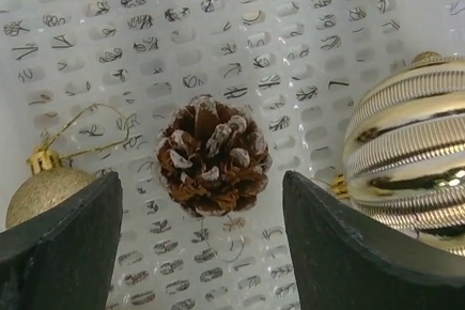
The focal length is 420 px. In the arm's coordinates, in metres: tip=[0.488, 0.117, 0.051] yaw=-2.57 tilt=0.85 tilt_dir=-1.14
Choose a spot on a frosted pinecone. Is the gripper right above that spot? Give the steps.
Frosted pinecone: pixel (213, 156)
Going straight down, the gripper lands at: (196, 181)
Error right in the picture ≈ 0.007 m
Error up in the picture ≈ 0.009 m
Picture right, in the arm's axes = (cos(yaw), sin(yaw)) = (cos(-2.57), sin(-2.57)) = (-0.841, -0.541)
Picture up, in the arm's axes = (-sin(yaw), cos(yaw)) = (0.541, -0.841)
Move = error right × picture right + error up × picture up = 0.007 × (-0.841, -0.541) + 0.009 × (0.541, -0.841) = (-0.001, -0.011) m
Target = tip + move = (0.488, 0.117) + (-0.001, -0.011) = (0.487, 0.106) m
Distance to move = √((-0.001)² + (-0.011)²) = 0.011 m
Lined up (within 0.02 m)? 0.011 < 0.02, so yes
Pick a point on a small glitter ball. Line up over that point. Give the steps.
Small glitter ball: pixel (48, 195)
Going straight down, the gripper lands at: (196, 181)
Error right in the picture ≈ -0.051 m
Error up in the picture ≈ -0.002 m
Picture right, in the arm's axes = (cos(yaw), sin(yaw)) = (cos(-2.57), sin(-2.57)) = (-0.841, -0.541)
Picture up, in the arm's axes = (-sin(yaw), cos(yaw)) = (0.541, -0.841)
Move = error right × picture right + error up × picture up = -0.051 × (-0.841, -0.541) + (-0.002) × (0.541, -0.841) = (0.042, 0.029) m
Target = tip + move = (0.488, 0.117) + (0.042, 0.029) = (0.530, 0.146) m
Distance to move = √(0.042² + 0.029²) = 0.051 m
Lined up before moving (within 0.02 m)? 0.051 ≥ 0.02, so no
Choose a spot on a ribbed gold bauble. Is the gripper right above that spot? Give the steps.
Ribbed gold bauble: pixel (446, 153)
Going straight down, the gripper lands at: (196, 181)
Error right in the picture ≈ 0.072 m
Error up in the picture ≈ 0.012 m
Picture right, in the arm's axes = (cos(yaw), sin(yaw)) = (cos(-2.57), sin(-2.57)) = (-0.841, -0.541)
Picture up, in the arm's axes = (-sin(yaw), cos(yaw)) = (0.541, -0.841)
Move = error right × picture right + error up × picture up = 0.072 × (-0.841, -0.541) + 0.012 × (0.541, -0.841) = (-0.054, -0.049) m
Target = tip + move = (0.488, 0.117) + (-0.054, -0.049) = (0.434, 0.068) m
Distance to move = √((-0.054)² + (-0.049)²) = 0.073 m
Lined up (within 0.02 m)? 0.073 ≥ 0.02, so no
